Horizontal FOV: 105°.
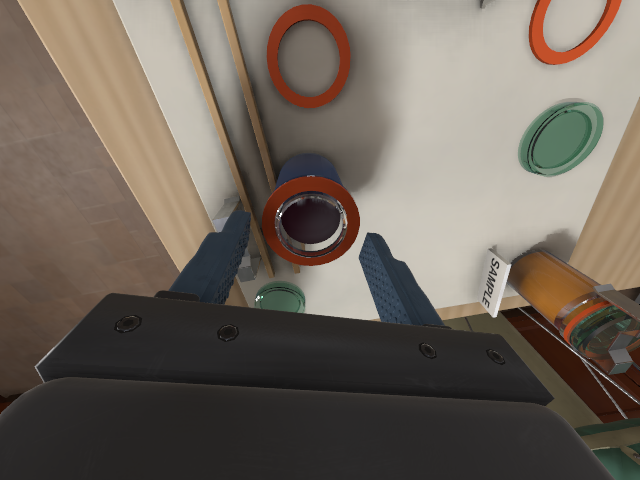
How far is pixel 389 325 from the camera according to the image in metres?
0.069

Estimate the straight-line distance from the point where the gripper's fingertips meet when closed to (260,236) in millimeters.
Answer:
96

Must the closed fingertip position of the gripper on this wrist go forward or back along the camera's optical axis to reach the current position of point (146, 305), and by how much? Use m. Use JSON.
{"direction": "back", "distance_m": 0.095}

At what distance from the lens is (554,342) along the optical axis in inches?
51.06

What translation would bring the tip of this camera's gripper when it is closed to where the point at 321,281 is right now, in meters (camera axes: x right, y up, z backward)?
(0.009, -0.049, -0.124)

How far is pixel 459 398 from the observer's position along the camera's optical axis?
56 mm

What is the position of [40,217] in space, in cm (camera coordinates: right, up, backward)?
(-126.0, 10.1, -109.9)

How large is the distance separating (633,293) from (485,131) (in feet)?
7.855

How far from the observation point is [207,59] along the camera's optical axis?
170mm

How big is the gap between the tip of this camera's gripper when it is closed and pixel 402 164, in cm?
12.1

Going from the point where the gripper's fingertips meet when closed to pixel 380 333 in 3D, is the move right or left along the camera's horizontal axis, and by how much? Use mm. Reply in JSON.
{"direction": "right", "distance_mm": 24}

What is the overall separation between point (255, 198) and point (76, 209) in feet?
4.430

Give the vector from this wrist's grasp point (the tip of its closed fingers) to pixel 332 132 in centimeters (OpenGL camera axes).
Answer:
(1.8, 8.5, -4.6)

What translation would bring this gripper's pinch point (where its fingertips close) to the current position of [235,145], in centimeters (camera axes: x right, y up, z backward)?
(-6.2, 7.5, -4.7)

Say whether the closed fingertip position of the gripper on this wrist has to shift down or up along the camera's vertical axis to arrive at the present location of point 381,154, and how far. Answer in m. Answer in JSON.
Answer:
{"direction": "up", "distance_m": 0.071}

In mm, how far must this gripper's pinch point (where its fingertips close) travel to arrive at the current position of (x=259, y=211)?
95

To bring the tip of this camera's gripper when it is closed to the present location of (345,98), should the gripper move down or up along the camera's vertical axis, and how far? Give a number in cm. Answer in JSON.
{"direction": "up", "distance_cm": 10.6}

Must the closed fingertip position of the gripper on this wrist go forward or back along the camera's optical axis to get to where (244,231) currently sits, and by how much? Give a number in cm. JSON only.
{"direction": "back", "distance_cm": 2.8}

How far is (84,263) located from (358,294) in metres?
1.555

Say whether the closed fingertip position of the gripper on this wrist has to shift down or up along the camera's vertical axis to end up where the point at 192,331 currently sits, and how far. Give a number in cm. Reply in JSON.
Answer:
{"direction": "down", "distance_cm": 2.3}
